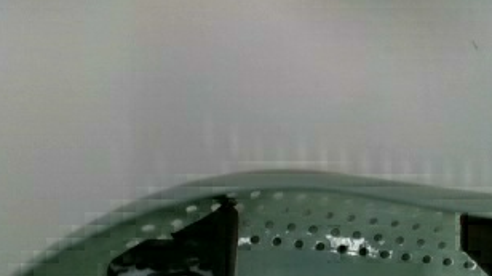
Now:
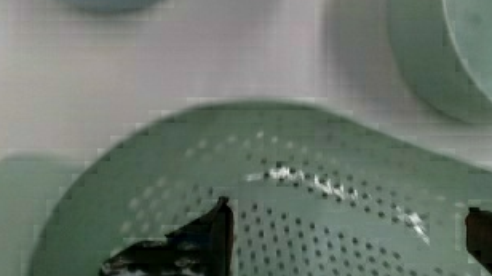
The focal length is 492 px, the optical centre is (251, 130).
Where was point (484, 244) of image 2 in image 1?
on the gripper
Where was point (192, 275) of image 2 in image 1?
on the gripper
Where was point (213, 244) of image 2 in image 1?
on the gripper
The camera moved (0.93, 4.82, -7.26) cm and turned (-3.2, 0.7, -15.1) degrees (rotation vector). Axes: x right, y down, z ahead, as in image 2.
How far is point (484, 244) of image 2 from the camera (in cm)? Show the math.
In image 1: it moves with the camera, so can't triangulate
Depth by eye ≈ 15.7 cm
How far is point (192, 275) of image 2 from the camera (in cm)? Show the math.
In image 1: it moves with the camera, so can't triangulate
Depth by eye ≈ 10.6 cm
